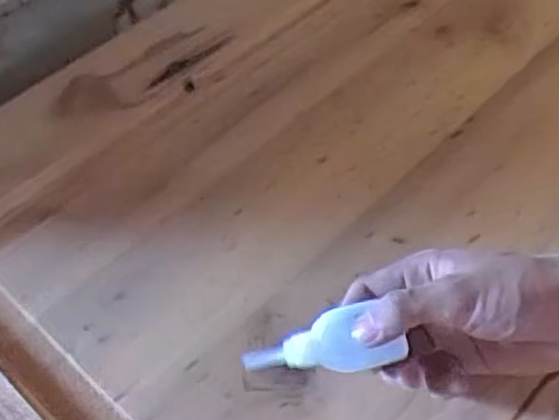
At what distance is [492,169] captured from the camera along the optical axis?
21.50 inches

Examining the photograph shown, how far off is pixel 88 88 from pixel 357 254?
302 millimetres

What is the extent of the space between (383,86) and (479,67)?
0.086m

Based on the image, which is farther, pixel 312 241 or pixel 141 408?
pixel 312 241

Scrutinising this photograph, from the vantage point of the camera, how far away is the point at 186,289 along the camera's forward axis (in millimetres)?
488

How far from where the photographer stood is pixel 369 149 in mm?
568

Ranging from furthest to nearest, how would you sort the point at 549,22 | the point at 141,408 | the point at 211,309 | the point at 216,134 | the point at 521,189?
the point at 549,22
the point at 216,134
the point at 521,189
the point at 211,309
the point at 141,408

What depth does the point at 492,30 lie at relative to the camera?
660 mm

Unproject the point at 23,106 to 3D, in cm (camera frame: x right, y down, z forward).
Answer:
(-22.5, -9.1, 62.9)

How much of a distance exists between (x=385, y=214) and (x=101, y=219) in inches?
8.34

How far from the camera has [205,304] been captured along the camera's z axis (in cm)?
47.8

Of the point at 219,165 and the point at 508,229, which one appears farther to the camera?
the point at 219,165

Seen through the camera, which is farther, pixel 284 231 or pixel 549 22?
pixel 549 22

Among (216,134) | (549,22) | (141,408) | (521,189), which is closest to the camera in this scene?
(141,408)

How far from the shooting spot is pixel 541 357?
0.384 metres

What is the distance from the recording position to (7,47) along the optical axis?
2.407ft

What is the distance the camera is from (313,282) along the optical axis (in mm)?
485

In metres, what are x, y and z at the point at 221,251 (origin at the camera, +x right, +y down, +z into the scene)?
(-0.041, 0.030, 0.512)

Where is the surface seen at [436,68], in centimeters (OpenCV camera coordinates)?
(13.5, -12.2, 62.5)

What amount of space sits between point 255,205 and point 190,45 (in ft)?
0.713

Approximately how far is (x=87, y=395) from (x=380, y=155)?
0.278 metres

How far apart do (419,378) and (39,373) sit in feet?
0.778

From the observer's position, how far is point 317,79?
62.3 cm
